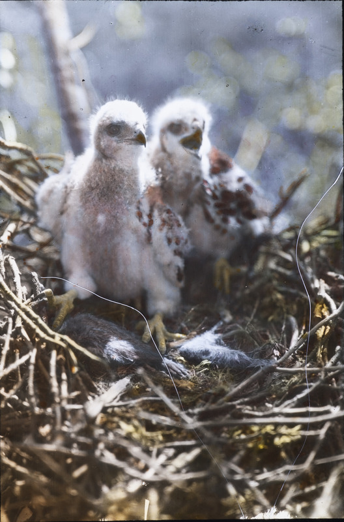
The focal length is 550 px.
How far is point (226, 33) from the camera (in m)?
0.784
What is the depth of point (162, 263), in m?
0.785
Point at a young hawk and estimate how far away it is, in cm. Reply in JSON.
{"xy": [114, 219], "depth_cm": 77.3}
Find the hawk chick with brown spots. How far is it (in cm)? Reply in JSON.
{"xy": [202, 181], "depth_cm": 79.9}
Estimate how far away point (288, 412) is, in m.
0.773
